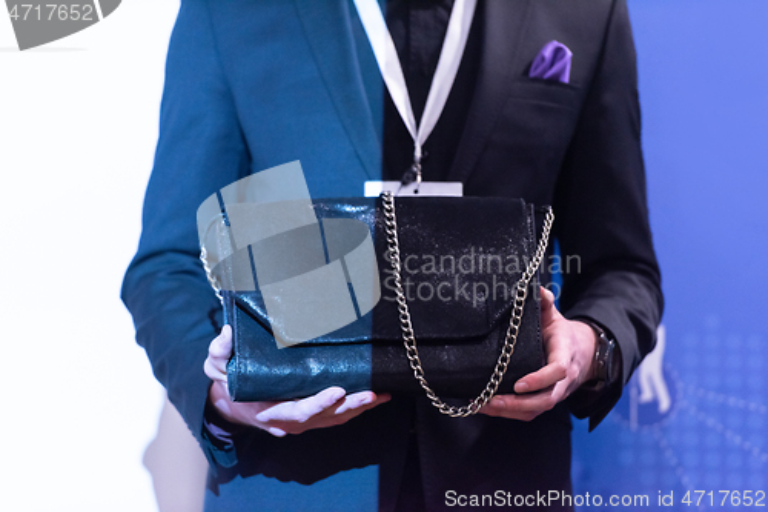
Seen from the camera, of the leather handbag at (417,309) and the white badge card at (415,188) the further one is the white badge card.
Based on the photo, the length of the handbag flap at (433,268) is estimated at 27 cm.
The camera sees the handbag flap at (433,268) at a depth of 73 cm.
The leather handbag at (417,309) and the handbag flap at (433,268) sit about 4 cm from each other.
